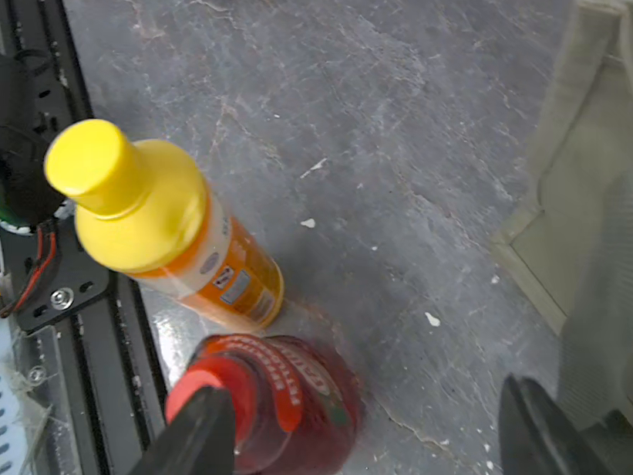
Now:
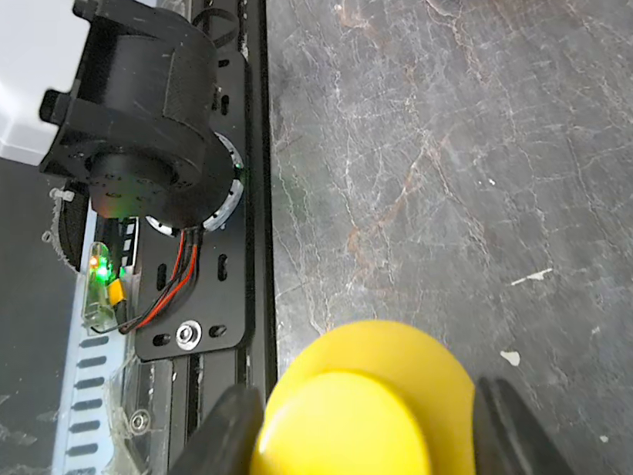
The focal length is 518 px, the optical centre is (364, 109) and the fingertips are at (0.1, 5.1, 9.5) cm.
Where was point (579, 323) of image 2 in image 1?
[348, 185]
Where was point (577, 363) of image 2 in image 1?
[351, 210]
